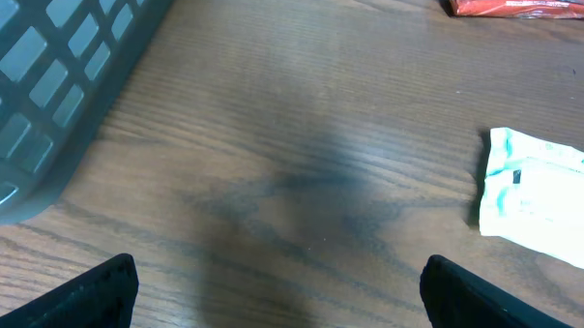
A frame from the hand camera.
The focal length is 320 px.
Query: Measured only along the gripper's pointing direction, how far away from the fingertips is the pale green packet seen at 531,214? [centimeters]
Result: Approximately 10.1 cm.
Query: Sideways, where's the pale green packet seen at 531,214 compared to the fingertips? [centimeters]
Result: Right: 17.0 cm.
